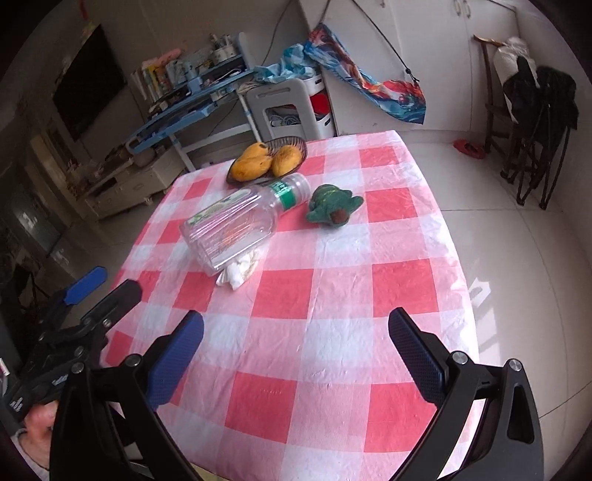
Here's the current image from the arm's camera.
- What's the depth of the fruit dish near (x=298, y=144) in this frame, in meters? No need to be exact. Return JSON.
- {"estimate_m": 0.35}
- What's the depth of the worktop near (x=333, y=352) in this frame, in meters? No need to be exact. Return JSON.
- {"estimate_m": 0.16}
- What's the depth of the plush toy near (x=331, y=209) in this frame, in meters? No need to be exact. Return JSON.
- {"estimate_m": 0.23}
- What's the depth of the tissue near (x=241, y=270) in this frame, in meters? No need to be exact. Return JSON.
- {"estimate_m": 0.24}
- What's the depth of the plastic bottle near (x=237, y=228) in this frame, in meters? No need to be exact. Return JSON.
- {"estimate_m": 0.23}
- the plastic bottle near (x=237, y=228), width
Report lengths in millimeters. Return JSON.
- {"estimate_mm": 64}
